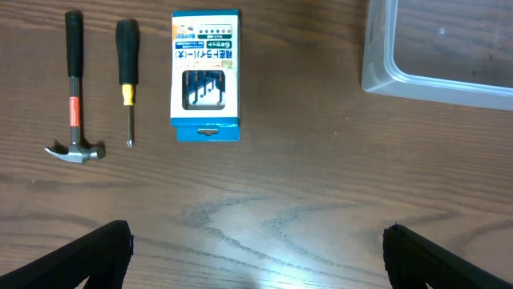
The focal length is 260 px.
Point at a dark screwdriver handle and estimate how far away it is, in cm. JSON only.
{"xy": [127, 29], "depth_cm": 30.7}
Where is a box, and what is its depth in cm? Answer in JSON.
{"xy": [205, 28], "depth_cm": 29.2}
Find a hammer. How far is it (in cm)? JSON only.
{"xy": [78, 152], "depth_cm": 30.6}
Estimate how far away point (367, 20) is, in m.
0.307
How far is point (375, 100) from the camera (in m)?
0.305
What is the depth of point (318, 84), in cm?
30.9
